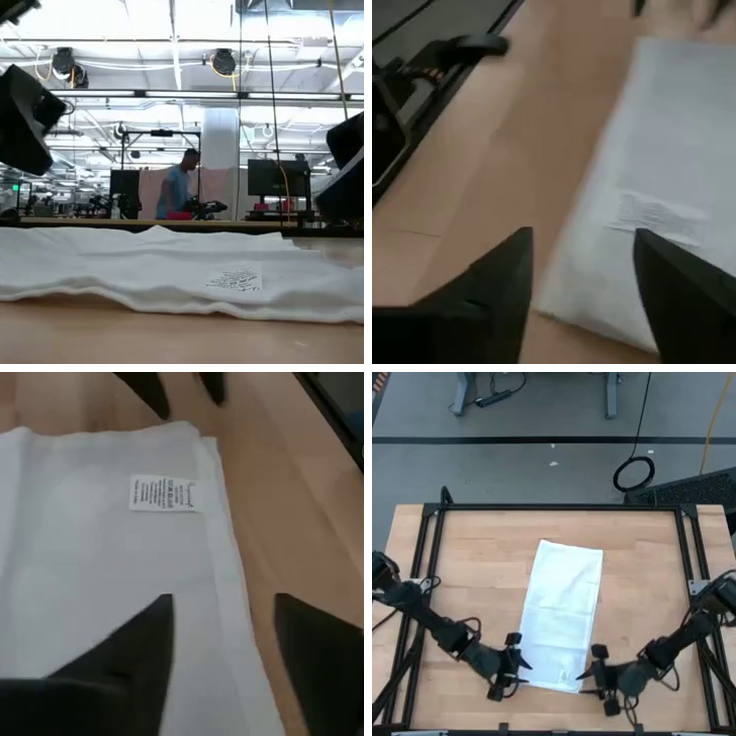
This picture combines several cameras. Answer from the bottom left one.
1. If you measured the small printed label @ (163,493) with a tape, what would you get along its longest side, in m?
I make the small printed label @ (163,493) about 0.043 meters.
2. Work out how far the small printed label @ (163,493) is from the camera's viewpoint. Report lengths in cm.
Estimated at 21.3 centimeters.
